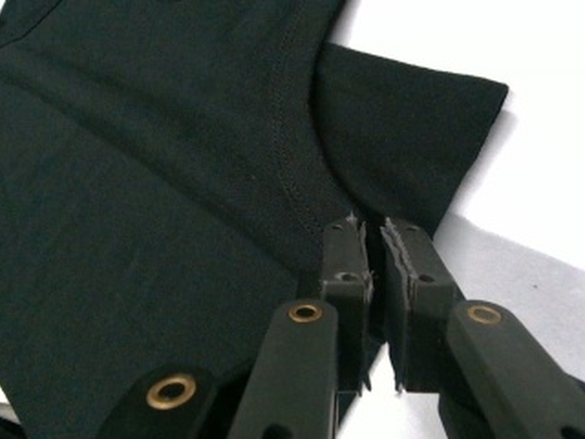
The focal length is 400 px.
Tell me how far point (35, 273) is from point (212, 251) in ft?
0.421

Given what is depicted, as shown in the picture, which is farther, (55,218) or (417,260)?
(55,218)

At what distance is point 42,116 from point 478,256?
265mm

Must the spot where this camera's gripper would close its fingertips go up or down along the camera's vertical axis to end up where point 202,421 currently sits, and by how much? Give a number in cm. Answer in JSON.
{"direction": "down", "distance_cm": 1.7}

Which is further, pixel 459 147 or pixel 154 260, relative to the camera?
pixel 154 260

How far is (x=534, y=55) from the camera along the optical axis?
113 mm

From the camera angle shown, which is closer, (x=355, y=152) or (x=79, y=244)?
(x=355, y=152)

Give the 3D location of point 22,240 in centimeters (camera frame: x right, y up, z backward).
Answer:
(-14.9, -1.2, -23.4)

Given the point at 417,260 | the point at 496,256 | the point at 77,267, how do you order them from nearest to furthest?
the point at 417,260 → the point at 496,256 → the point at 77,267

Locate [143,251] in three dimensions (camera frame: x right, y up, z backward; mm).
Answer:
(-63, -14, -176)

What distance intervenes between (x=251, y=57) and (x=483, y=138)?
102 mm

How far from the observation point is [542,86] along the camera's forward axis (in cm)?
10.9

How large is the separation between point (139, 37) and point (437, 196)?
19.0 cm

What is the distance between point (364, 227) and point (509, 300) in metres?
0.044

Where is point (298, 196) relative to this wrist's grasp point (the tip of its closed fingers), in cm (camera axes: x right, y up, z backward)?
(-1.7, 1.5, -0.9)

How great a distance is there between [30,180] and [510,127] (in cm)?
25.6

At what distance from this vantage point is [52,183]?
0.233 m

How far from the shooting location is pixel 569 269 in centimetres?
9.4

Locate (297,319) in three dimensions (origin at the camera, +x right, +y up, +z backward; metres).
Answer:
(0.001, -0.017, -0.068)

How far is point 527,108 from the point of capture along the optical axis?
0.110 meters

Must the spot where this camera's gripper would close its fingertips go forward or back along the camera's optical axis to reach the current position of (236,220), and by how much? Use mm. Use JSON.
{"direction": "forward", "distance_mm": 31}

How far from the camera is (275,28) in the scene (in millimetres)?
162

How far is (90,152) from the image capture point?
8.65 inches

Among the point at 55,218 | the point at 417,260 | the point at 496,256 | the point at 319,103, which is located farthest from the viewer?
the point at 55,218

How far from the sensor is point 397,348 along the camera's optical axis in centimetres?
7.9

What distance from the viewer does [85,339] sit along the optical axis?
183 millimetres

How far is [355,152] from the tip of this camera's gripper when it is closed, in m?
0.029
